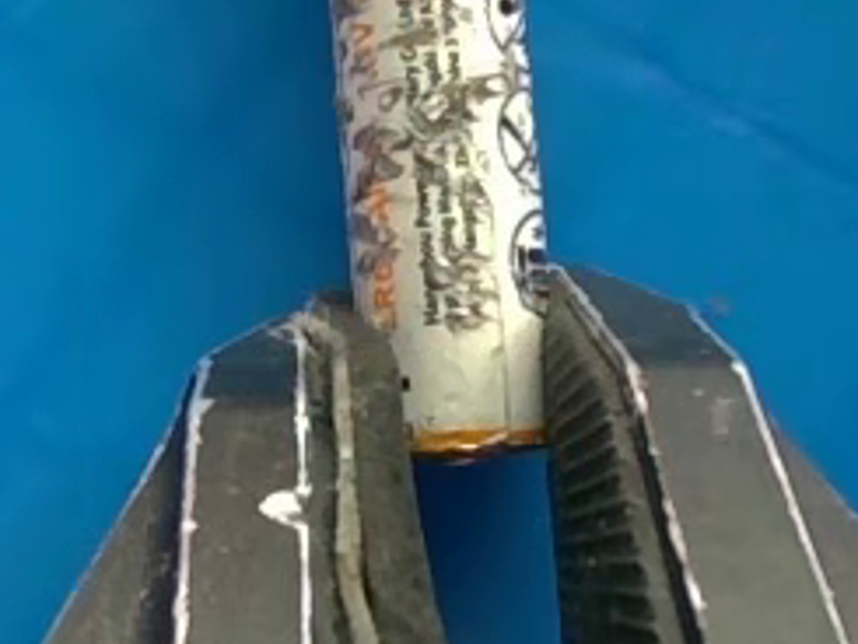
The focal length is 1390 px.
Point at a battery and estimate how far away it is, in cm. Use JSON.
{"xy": [432, 127], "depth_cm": 9.8}
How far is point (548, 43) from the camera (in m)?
0.117
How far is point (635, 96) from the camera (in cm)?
11.5
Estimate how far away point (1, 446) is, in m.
0.109
